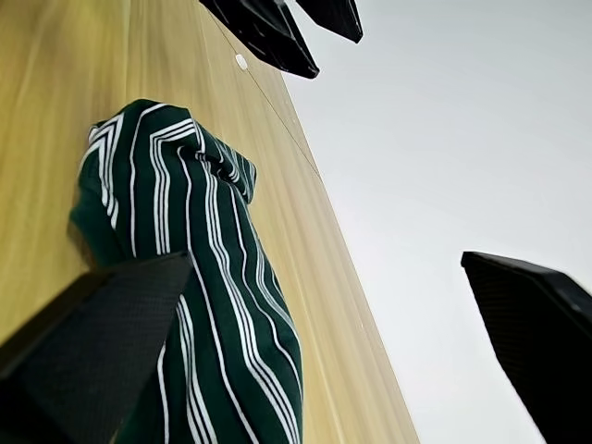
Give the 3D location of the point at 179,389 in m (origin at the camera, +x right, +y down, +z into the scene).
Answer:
(-0.058, 0.071, 0.134)

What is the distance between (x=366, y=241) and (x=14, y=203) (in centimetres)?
69.1

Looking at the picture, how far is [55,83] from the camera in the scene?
0.178 meters

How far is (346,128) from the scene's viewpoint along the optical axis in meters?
0.804

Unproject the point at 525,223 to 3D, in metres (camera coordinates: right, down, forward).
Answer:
(0.509, -0.038, 0.641)

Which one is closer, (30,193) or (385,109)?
(30,193)

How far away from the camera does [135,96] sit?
0.241 metres

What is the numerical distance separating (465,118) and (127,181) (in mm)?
793

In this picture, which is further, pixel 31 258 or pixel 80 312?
pixel 31 258

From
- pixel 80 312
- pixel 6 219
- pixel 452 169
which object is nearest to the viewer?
pixel 80 312

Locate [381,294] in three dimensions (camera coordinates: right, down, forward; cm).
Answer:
(20.2, 13.9, 71.4)

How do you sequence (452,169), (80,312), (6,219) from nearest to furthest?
(80,312), (6,219), (452,169)

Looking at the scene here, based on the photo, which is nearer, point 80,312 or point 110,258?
point 80,312

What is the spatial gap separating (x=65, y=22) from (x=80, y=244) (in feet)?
0.592

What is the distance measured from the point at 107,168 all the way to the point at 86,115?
0.068 meters

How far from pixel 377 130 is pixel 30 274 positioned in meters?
0.791

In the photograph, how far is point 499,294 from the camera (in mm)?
78

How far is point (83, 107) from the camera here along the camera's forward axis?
19.0 centimetres

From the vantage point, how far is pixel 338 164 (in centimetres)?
79.8

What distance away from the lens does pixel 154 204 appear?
16.3 cm

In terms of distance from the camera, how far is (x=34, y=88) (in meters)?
0.164

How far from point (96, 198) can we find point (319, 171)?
2.307ft

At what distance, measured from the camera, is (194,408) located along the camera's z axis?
13.2cm
